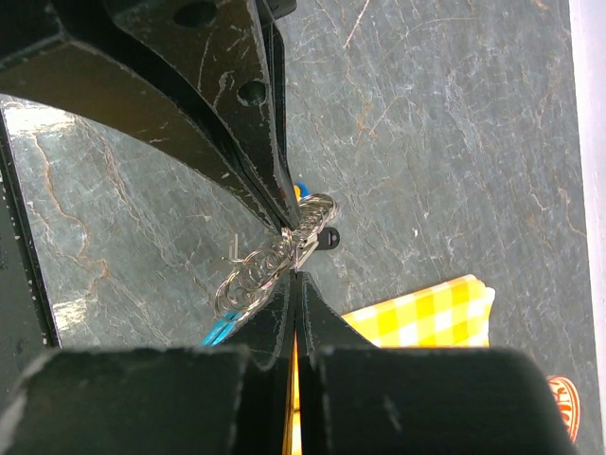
Please report the distance between the lens and the spot at pixel (261, 172). Use a full sentence.
Along the camera's viewing axis, the spot at pixel (261, 172) is 4.8 in out.
the depth at the spot at pixel (512, 37)? Use a full sentence.
The z-distance from the camera to the spot at pixel (512, 37) is 19.0 in.
Find the distance between the spot at pixel (77, 131) and the camera. Use a full sentence.
The camera sees the spot at pixel (77, 131) at a depth of 10.6 in.
Which has the larger distance to the camera, the spot at pixel (241, 278) or the spot at pixel (102, 157)? Use a full sentence.
Between the spot at pixel (241, 278) and the spot at pixel (102, 157), the more distant from the lens is the spot at pixel (241, 278).
